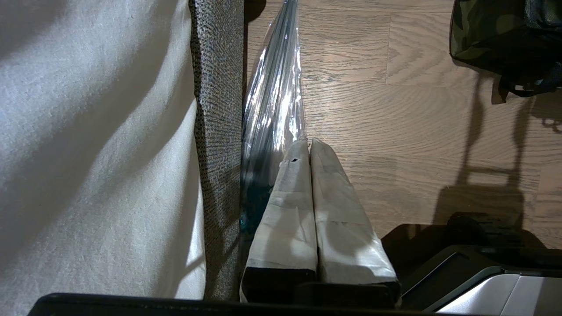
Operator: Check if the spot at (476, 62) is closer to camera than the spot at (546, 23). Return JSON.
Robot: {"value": false}
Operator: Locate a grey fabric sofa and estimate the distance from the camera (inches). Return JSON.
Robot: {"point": [217, 109], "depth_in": 10.9}
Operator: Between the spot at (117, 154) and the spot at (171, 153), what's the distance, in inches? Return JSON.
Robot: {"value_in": 2.1}
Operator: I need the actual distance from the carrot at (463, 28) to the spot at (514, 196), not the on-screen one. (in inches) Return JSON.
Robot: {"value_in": null}
